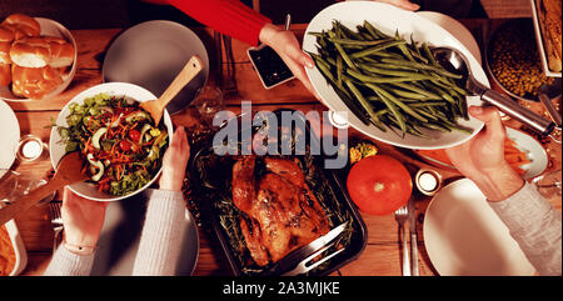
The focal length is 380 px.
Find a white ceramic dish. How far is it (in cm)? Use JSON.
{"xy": [521, 145], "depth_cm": 93.9}
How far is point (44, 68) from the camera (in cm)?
93.1
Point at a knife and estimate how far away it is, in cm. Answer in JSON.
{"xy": [304, 251], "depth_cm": 90.1}
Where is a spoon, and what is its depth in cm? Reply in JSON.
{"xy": [489, 94], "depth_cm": 77.2}
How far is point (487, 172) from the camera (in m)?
0.890
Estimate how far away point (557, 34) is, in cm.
77.5
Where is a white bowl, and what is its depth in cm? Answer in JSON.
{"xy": [79, 99], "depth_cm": 90.2}
